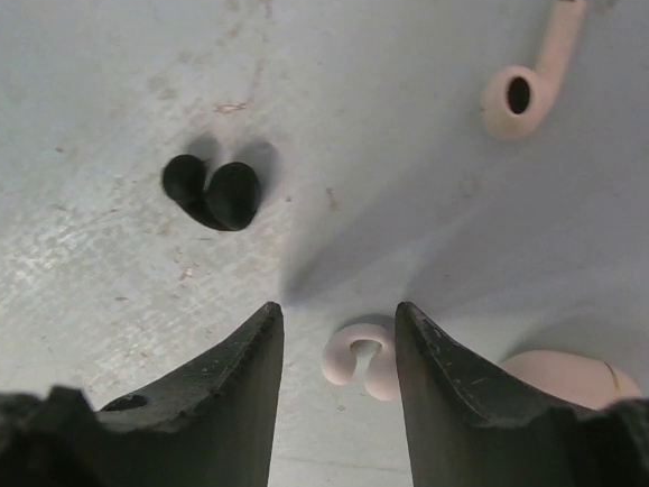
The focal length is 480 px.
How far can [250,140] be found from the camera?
0.13 m

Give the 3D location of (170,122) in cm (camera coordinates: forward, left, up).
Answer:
(13.0, 4.1, 3.2)

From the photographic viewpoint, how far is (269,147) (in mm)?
129

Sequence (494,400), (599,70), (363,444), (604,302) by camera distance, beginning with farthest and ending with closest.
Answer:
(363,444) > (604,302) > (599,70) > (494,400)

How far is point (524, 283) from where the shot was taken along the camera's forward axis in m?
0.14

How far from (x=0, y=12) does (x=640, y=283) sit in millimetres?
182

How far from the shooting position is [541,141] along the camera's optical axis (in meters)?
0.12

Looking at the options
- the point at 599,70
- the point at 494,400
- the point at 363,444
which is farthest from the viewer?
the point at 363,444

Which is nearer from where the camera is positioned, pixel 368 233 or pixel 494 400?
pixel 494 400

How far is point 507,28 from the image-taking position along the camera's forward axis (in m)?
0.10

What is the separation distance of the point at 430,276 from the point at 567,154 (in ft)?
0.16

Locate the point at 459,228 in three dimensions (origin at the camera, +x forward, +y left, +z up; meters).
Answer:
(0.132, -0.037, 0.004)

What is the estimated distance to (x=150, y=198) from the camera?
0.14m

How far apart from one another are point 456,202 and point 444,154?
0.01 meters

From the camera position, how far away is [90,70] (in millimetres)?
126

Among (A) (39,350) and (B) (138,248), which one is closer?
(B) (138,248)

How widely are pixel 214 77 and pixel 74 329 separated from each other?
112 mm

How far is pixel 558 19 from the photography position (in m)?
0.10

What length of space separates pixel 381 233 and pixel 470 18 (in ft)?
0.19

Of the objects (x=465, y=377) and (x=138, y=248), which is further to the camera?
(x=138, y=248)

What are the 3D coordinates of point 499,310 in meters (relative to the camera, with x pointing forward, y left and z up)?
(0.144, -0.053, -0.020)

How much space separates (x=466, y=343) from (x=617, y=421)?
0.400 feet

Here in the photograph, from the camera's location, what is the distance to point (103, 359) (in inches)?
7.26
